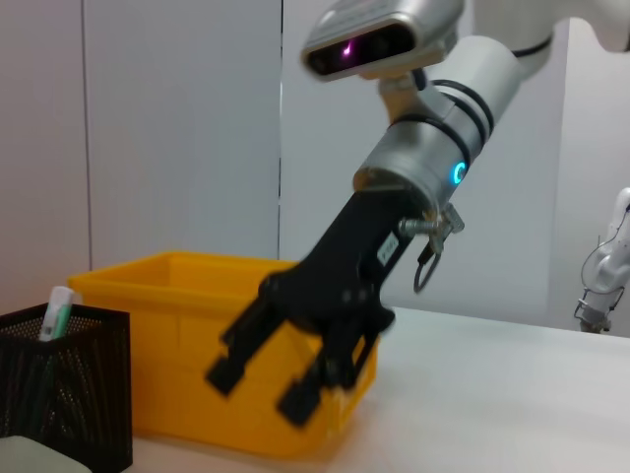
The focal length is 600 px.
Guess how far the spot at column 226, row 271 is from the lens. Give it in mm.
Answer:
Around 561 millimetres
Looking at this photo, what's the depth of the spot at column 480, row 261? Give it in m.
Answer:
Around 0.847 metres
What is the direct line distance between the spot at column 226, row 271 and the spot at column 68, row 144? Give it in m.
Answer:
Around 0.183 metres
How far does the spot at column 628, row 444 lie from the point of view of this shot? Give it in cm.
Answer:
Around 47.5 centimetres
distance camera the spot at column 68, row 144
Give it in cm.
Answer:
Around 54.7 centimetres
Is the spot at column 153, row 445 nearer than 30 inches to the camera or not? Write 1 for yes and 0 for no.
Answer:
1
